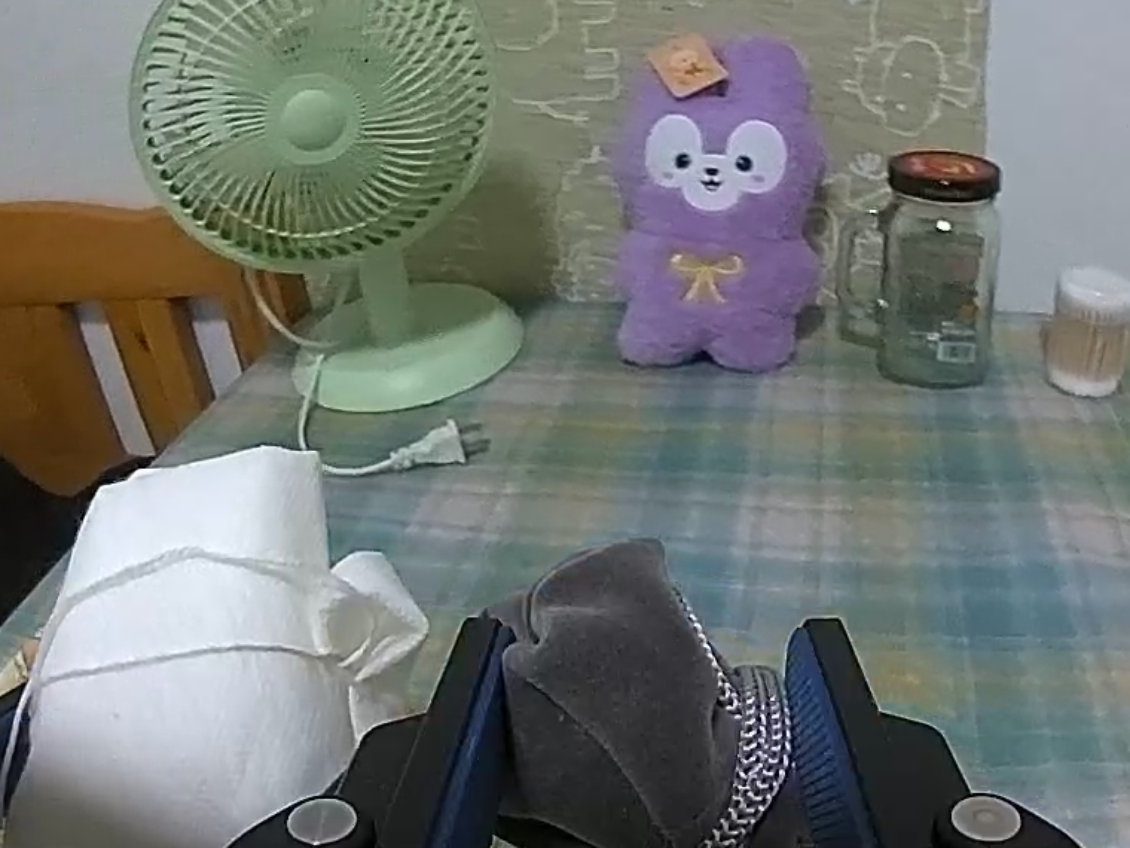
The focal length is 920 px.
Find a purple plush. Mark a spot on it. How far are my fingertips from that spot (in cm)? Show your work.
Where the fingertips would meet: pixel (657, 668), depth ≈ 12.9 cm
Purple plush: pixel (718, 173), depth ≈ 57.2 cm
Forward = object depth − fingertip depth = 57.2 − 12.9 = 44.3 cm
Right of the fingertips ≈ 4.3 cm
Down from the fingertips ≈ -19.2 cm
Total distance = √(forward² + right² + down²) = √(44.3² + 4.3² + (-19.2)²) = 48.5 cm
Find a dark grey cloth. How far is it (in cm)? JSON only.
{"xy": [620, 725], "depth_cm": 10.4}
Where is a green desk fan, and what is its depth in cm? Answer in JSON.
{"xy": [314, 73], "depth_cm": 44.7}
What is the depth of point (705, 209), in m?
0.573
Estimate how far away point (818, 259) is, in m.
0.610
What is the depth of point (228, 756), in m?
0.120
